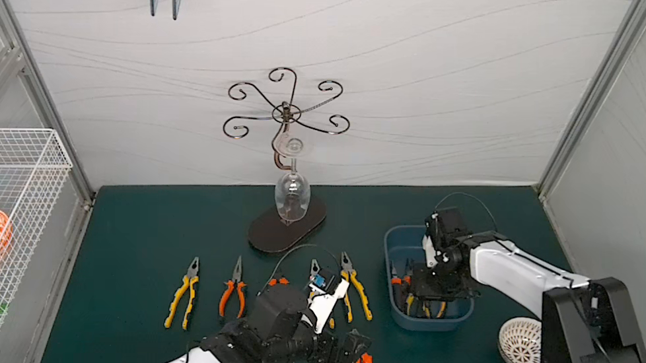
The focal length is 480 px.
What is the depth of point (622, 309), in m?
0.54
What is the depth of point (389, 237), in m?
1.06
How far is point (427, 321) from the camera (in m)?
0.99
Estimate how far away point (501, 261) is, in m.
0.67
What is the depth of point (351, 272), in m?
1.07
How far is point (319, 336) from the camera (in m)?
0.73
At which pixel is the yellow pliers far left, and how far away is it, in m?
(190, 281), 1.043 m
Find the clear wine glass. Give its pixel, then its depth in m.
(291, 196), 0.977 m
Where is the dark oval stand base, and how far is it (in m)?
(270, 235), 1.120 m
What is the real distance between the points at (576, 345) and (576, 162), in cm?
80.4
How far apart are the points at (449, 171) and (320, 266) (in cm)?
45.9
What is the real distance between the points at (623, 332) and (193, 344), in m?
0.50
